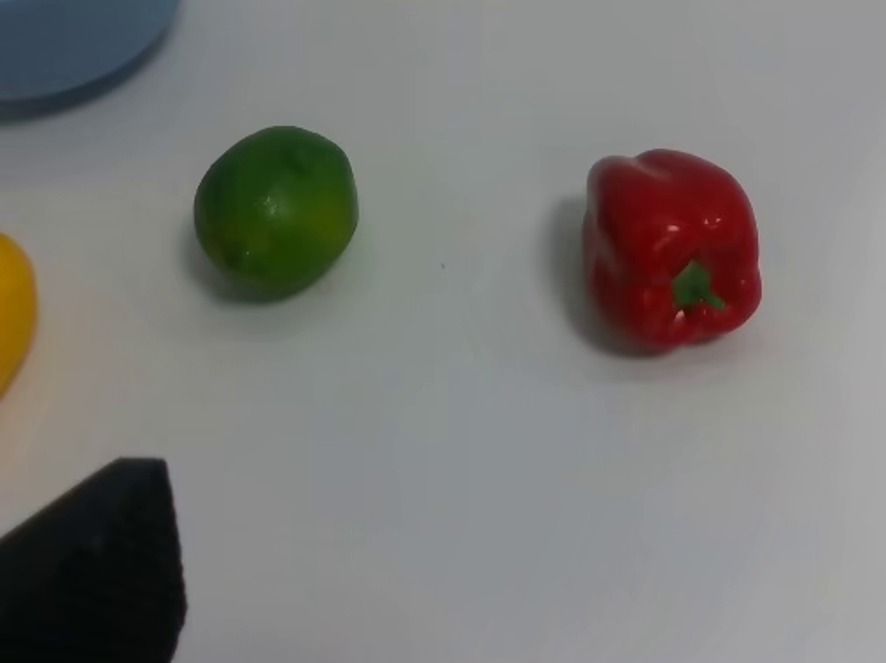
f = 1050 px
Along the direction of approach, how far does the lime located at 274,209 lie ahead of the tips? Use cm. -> 32 cm from the fingertips.
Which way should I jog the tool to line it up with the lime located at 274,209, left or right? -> Left, as far as I can tell.
